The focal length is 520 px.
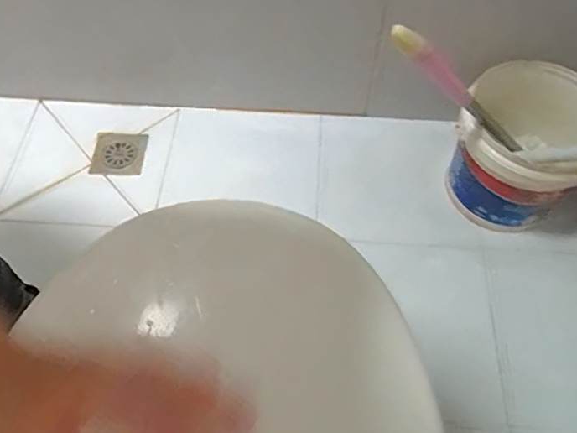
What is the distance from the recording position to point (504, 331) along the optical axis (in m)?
0.84

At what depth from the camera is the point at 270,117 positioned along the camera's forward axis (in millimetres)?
1111

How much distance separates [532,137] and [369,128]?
31.7cm

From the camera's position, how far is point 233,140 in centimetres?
108.4

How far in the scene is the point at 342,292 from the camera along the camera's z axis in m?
0.42

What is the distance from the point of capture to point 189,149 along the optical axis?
3.553ft

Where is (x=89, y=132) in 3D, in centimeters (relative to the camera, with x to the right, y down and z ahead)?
(-42.9, -18.2, 111.8)

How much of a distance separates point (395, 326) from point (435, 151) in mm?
704

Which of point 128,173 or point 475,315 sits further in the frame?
point 128,173

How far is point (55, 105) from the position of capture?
113.2 cm

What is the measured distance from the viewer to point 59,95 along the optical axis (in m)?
1.16

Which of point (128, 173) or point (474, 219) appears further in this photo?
point (128, 173)

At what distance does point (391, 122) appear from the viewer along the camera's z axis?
1096mm

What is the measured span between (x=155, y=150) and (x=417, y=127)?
550mm

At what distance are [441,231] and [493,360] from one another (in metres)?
0.24

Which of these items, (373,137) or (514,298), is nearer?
(514,298)

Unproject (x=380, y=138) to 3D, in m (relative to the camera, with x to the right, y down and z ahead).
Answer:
(0.190, -0.161, 1.064)

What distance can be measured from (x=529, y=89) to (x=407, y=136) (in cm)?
24.5

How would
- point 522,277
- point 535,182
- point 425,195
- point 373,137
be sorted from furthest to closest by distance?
point 373,137 > point 425,195 > point 522,277 > point 535,182

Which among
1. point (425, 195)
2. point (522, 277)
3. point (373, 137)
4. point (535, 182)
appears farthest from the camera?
point (373, 137)

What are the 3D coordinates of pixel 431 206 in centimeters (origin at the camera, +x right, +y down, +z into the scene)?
(26.6, -1.8, 95.6)

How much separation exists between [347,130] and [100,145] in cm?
52.1

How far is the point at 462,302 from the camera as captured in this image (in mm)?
875
